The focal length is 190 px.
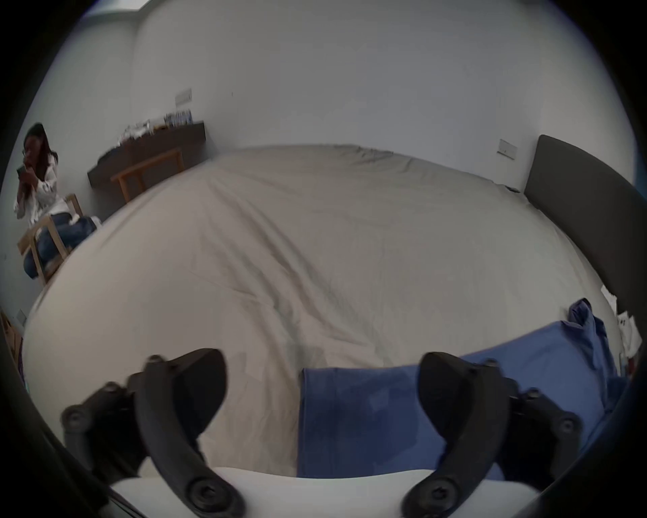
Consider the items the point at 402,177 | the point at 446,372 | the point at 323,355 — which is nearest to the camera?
the point at 446,372

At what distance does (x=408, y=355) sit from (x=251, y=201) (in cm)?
36.7

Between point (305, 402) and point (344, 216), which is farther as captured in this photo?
point (344, 216)

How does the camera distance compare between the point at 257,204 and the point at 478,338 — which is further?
the point at 257,204

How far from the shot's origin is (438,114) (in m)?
0.72

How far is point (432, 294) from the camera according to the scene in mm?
189

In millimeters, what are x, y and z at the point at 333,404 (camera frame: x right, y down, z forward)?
(6, 98, 107)

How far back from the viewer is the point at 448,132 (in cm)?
77.5

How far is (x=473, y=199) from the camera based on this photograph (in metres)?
0.47

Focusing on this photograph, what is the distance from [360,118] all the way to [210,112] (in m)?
0.97

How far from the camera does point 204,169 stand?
62.9 centimetres

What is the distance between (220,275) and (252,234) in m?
0.09

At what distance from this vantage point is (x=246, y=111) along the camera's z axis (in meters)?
0.87

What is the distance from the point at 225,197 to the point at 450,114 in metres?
1.18

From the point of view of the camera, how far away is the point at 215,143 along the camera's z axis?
1.02 meters

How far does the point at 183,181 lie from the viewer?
20.51 inches

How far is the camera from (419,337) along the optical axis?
0.495 ft

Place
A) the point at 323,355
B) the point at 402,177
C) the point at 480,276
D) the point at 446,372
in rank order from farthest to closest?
1. the point at 402,177
2. the point at 480,276
3. the point at 323,355
4. the point at 446,372

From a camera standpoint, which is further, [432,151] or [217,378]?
[432,151]

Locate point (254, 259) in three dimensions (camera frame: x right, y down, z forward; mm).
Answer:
(-84, -1, 225)

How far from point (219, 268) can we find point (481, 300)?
322 mm

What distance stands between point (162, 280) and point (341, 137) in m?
1.07

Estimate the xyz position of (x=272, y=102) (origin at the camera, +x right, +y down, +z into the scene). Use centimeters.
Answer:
(-29.5, -90.1, 83.2)
